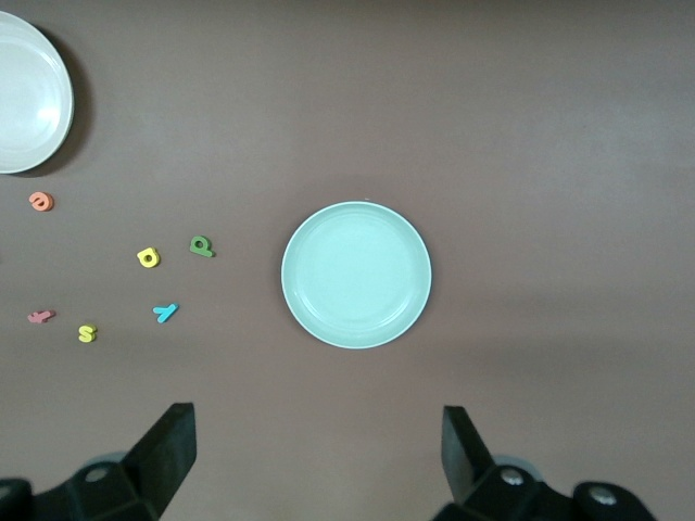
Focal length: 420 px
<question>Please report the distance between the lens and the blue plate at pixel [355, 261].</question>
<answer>22.6 inches or so.</answer>
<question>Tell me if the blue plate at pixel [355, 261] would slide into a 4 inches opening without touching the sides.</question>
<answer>no</answer>
